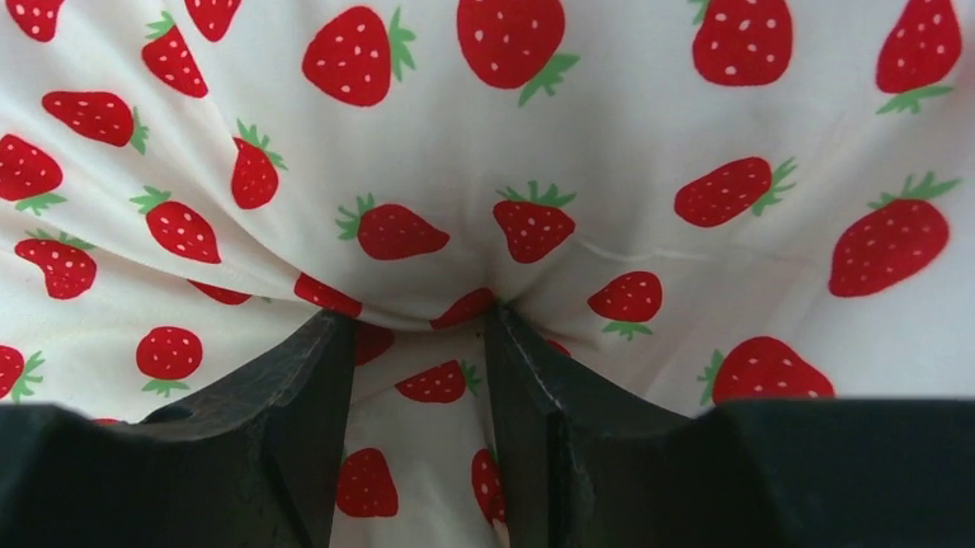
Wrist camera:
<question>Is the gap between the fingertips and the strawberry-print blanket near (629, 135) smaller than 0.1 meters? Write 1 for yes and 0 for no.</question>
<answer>1</answer>
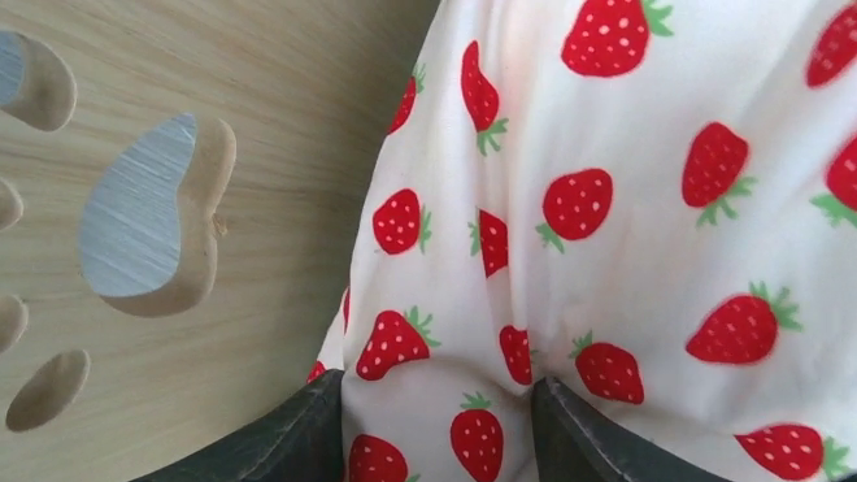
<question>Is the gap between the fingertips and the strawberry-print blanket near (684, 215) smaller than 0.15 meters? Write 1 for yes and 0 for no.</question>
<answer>1</answer>
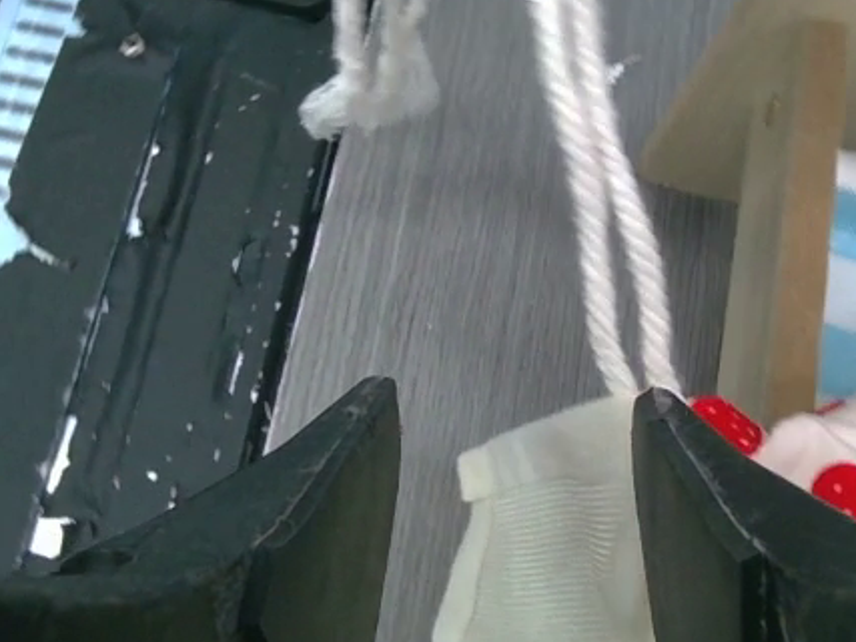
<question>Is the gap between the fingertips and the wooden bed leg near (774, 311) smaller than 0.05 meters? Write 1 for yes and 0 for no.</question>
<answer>0</answer>
